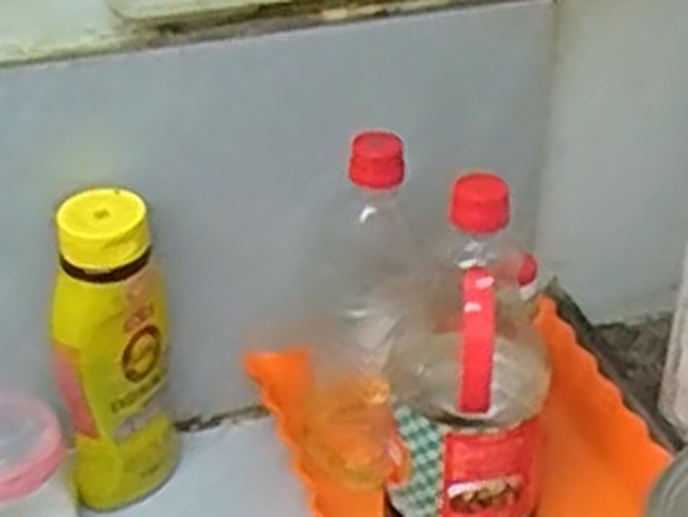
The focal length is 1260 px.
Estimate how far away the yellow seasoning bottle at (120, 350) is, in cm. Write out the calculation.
Opposite edges: (97, 187), (120, 509)
Real size ≈ 20.9 cm
Size in the image = √((120 − 97)² + (509 − 187)²) = 323 px
Depth = focal length × real size / size in the image = 1260 × 20.9 / 323 = 81.5 cm
